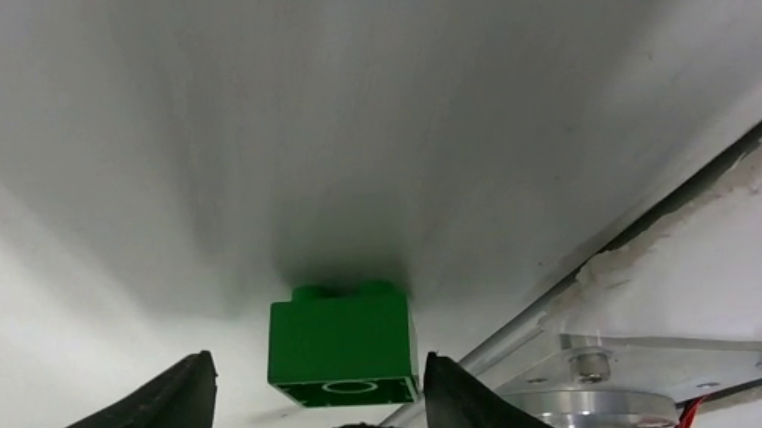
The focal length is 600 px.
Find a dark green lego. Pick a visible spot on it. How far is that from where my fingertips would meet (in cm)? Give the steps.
Where the fingertips would meet: pixel (317, 364), depth ≈ 14.9 cm
Dark green lego: pixel (340, 349), depth ≈ 12.9 cm
Forward = object depth - fingertip depth = 12.9 - 14.9 = -2.0 cm
Right of the fingertips ≈ 0.6 cm
Down from the fingertips ≈ -0.6 cm
Straight-line distance = sqrt(forward^2 + right^2 + down^2) = sqrt((-2.0)^2 + 0.6^2 + (-0.6)^2) = 2.2 cm
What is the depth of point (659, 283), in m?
0.12
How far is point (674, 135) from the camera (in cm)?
8.4
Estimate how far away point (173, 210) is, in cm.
10.3
